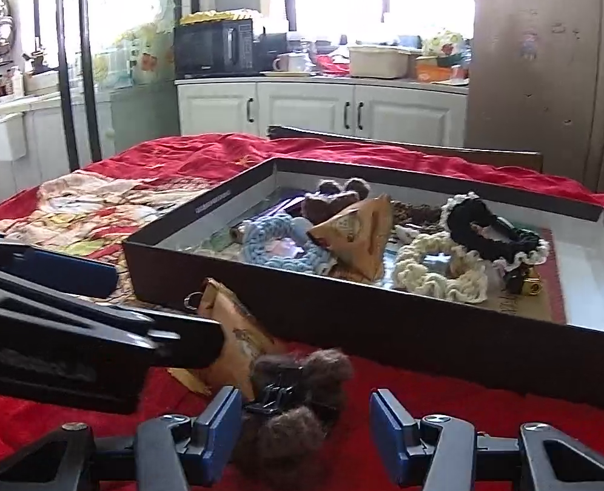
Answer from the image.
The scene depth at the spot at pixel column 328, row 253 is thirty centimetres.
The depth of the spot at pixel column 167, row 274 is twenty-six centimetres.
Measured from the camera, the spot at pixel column 50, row 426 is eighteen centimetres away.
Out of the spot at pixel column 501, row 232 and the spot at pixel column 79, row 42, closest to the camera is the spot at pixel column 501, row 232.
